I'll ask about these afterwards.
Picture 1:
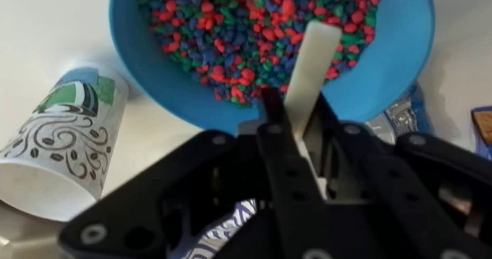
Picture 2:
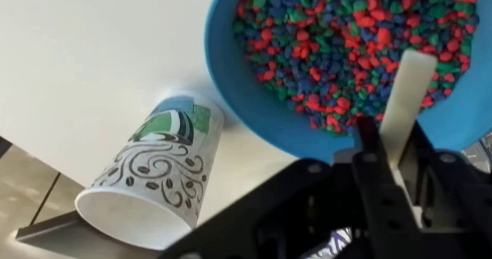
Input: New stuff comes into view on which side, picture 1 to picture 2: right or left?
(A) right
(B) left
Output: (B) left
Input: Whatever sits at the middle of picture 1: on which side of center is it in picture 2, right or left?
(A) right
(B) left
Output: (A) right
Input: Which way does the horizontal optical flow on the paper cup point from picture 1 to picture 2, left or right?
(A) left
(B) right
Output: (B) right
